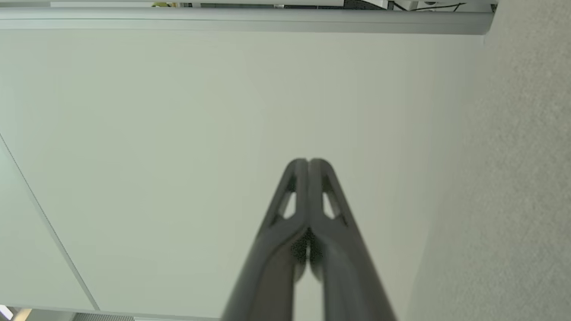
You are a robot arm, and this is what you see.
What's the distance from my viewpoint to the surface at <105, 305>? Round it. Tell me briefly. The surface at <105, 305> sits 1.31 metres from the camera.
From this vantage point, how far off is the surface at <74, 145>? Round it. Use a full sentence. Along the camera's viewing axis, the surface at <74, 145> is 0.91 metres out.
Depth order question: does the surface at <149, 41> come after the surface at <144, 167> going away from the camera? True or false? false
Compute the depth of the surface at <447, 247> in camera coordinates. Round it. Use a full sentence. From the look of it, the surface at <447, 247> is 0.43 metres from the camera.
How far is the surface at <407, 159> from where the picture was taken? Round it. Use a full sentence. The distance from the camera to the surface at <407, 159> is 0.80 metres.
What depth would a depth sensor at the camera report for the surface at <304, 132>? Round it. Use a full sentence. Seen from the camera, the surface at <304, 132> lies at a depth of 0.80 metres.
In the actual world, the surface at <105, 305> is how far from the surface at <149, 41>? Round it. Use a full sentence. The direct distance between the surface at <105, 305> and the surface at <149, 41> works out to 0.98 metres.
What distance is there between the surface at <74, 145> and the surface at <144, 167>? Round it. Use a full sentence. The actual distance between the surface at <74, 145> and the surface at <144, 167> is close to 0.17 metres.
